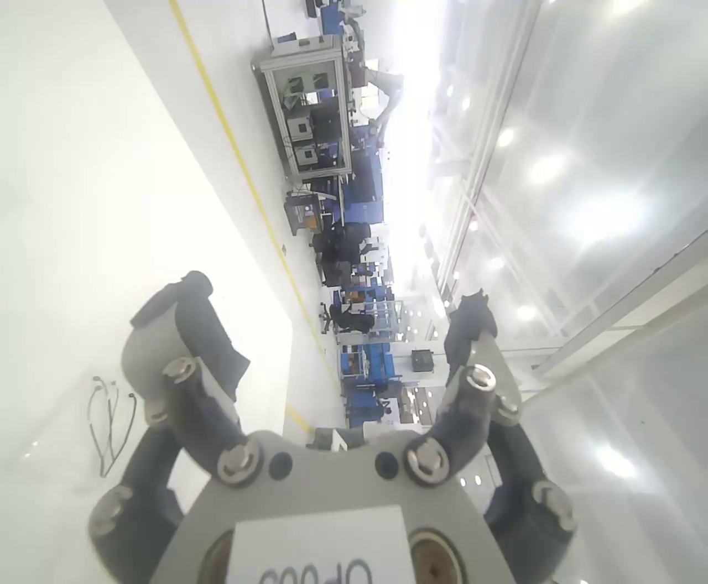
Q1. What is the Euclidean distance between the surface at <535, 422> and the surface at <291, 125> (m)? Reply in plain English.
A1. ~6.38 meters

Q2. Depth reading at the surface at <110, 59> (m)? Reply in plain English.
A2. Approximately 0.31 meters.

Q3. Work out how far the surface at <586, 286> is from the camera's viewpoint. Measure in m. Reply in plain English.
A3. I'd estimate 3.73 meters.

Q4. Would you say the surface at <488, 194> is behind the surface at <291, 125>, depth-wise, from the camera's view? (Y/N)
A4. Y

Q5. Give me the range from the camera to the surface at <123, 161>. Measure in m. Reply in plain English.
A5. Roughly 0.32 meters.

Q6. Distance of the surface at <535, 422> from the lens (m)? Reply in plain English.
A6. Depth: 4.63 meters.

Q7. Depth estimate for the surface at <438, 182>, please. Measure in m. Reply in plain English.
A7. It's roughly 5.49 meters from the lens.

Q8. how far away is the surface at <438, 182> from the surface at <110, 59>
Measure in m. Reply in plain English.
A8. Looks like 6.11 meters.

